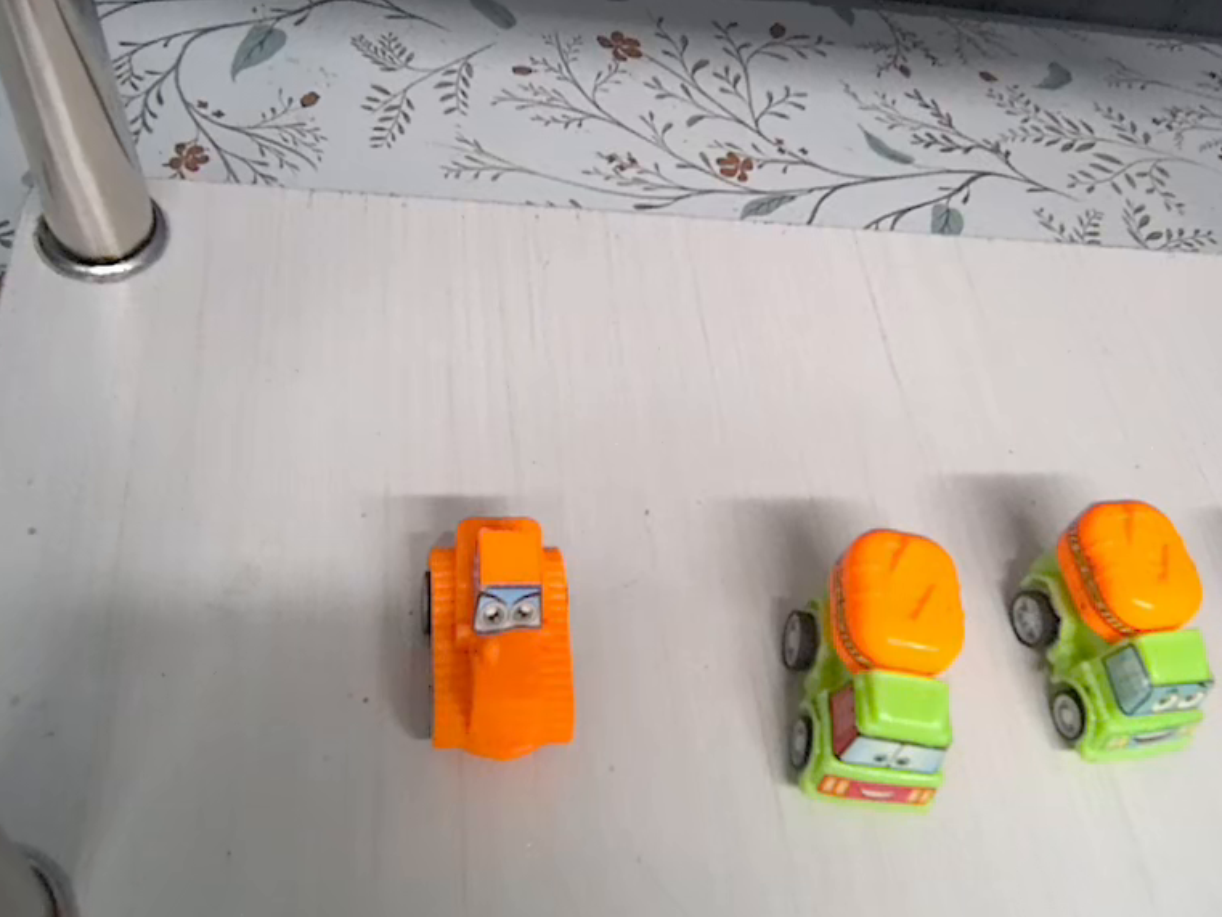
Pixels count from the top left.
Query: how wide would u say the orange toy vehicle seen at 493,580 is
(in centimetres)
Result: ~2.8 cm
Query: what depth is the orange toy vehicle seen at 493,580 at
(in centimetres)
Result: ~21.3 cm
